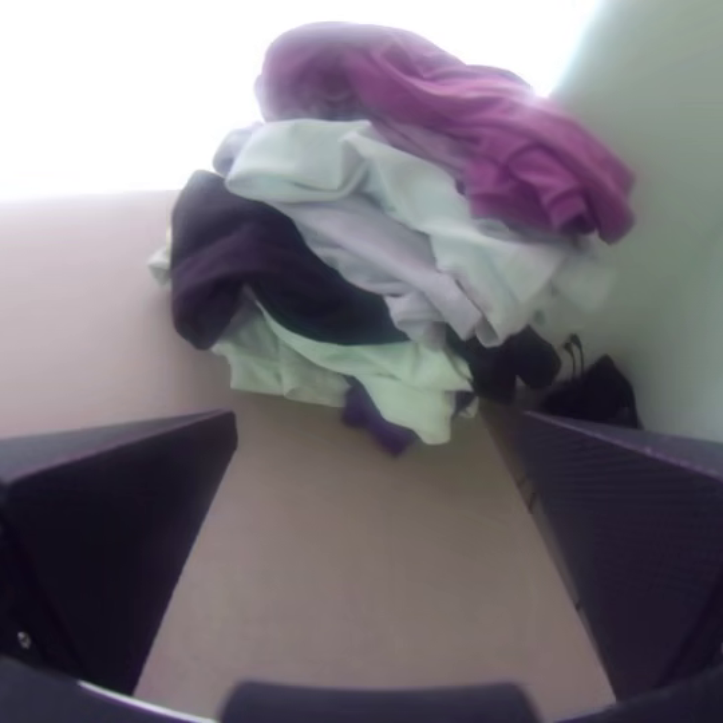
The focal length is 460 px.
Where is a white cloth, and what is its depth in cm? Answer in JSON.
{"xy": [307, 161], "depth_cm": 28.8}
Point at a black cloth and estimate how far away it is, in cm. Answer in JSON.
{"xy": [240, 249], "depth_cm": 29.5}
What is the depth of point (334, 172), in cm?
29.0
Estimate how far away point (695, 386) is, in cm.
128.7
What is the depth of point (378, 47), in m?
0.28
